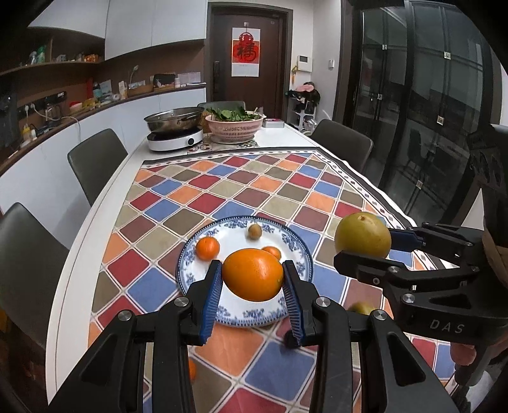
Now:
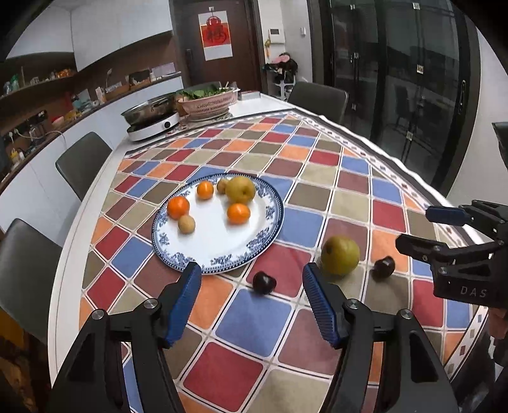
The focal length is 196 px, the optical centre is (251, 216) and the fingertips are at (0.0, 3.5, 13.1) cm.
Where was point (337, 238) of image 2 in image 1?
[363, 305]
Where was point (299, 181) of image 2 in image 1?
[326, 237]
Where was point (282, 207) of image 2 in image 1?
[312, 265]
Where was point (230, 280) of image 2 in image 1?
[261, 333]
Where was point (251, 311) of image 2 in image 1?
[279, 362]
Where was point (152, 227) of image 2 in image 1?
[178, 264]
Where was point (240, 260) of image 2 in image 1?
[272, 316]
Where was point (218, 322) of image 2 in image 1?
[248, 371]
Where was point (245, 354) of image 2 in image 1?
[271, 398]
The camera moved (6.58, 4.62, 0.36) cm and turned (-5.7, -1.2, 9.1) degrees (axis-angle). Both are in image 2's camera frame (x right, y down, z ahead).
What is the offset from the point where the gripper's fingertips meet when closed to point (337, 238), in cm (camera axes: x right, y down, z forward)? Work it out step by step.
Same point in image 1: (363, 305)
Lens distortion: too large to triangulate
Depth ≈ 21.0 cm
Right of the camera ≈ 10.0 cm
Down from the camera ≈ 2.6 cm
Offset = (right, down, depth) - fingertips = (10.0, 2.6, 21.0) - (0.0, 3.5, 13.1) = (10.0, -0.9, 7.9) cm
Would closing now pinch that exact spot? no
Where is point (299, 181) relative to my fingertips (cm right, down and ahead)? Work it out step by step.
Same point in image 1: (326, 237)
Lens distortion: too large to triangulate
Depth ≈ 36.2 cm
Right of the camera ≈ 9.2 cm
Down from the camera ≈ -6.6 cm
Offset = (right, down, depth) - fingertips = (9.2, -6.6, 36.2) - (0.0, 3.5, 13.1) = (9.2, -10.1, 23.1) cm
Would closing now pinch that exact spot? no
